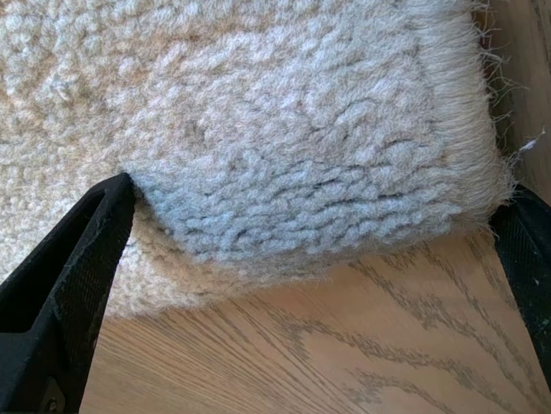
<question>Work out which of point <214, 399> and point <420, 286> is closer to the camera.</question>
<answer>point <420, 286></answer>
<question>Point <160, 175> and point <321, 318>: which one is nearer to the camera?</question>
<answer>point <160, 175></answer>
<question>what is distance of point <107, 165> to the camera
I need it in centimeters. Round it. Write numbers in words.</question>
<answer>thirteen centimetres</answer>
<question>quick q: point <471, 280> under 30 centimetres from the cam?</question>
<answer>yep</answer>
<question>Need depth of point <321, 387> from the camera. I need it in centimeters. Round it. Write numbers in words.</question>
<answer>twenty-four centimetres</answer>
